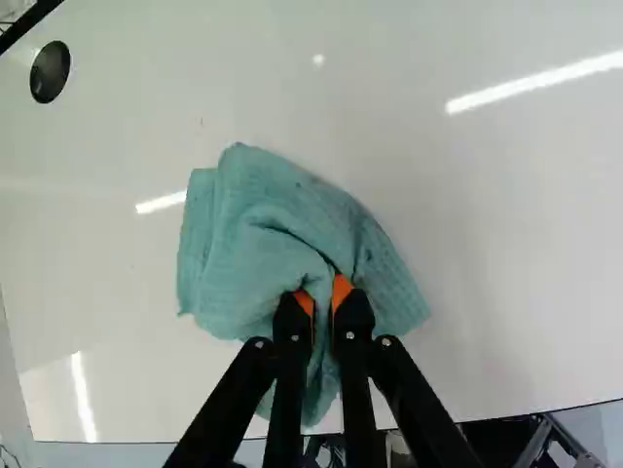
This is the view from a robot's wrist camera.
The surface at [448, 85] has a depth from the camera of 18.9 centimeters.
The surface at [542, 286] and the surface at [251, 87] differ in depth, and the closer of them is the surface at [542, 286].
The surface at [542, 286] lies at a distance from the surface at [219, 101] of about 33.3 centimeters.
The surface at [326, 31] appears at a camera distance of 21.3 centimeters.
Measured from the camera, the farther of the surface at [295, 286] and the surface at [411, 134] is the surface at [411, 134].
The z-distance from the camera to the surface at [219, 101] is 23.9 centimeters.
